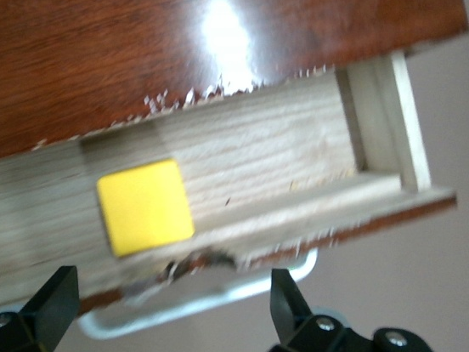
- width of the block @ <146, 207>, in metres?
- 0.053 metres
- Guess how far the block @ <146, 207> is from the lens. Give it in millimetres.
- 202 millimetres
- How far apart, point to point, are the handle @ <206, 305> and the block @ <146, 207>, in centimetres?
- 8.7 centimetres
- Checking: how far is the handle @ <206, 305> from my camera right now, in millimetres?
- 230 millimetres
